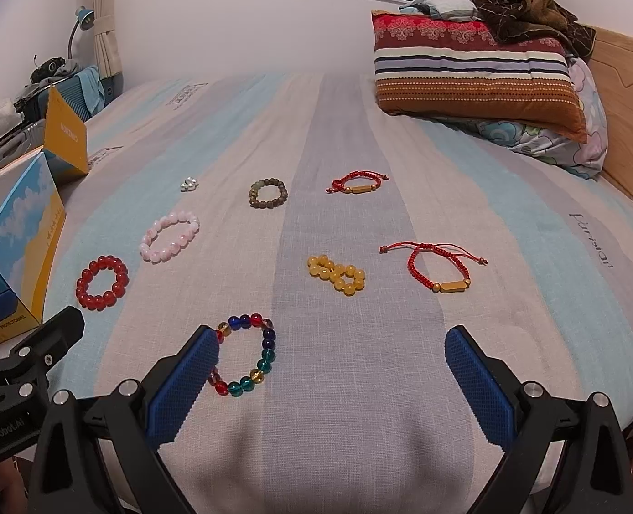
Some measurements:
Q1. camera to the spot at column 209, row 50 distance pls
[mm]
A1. 953 mm.

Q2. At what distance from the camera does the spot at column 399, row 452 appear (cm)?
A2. 14.7 cm.

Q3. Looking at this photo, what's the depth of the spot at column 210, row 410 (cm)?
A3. 16.7 cm.

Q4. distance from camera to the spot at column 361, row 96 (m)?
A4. 0.833 m.

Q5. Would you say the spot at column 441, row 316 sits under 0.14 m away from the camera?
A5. No.

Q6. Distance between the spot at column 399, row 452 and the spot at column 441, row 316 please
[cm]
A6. 12.5 cm.

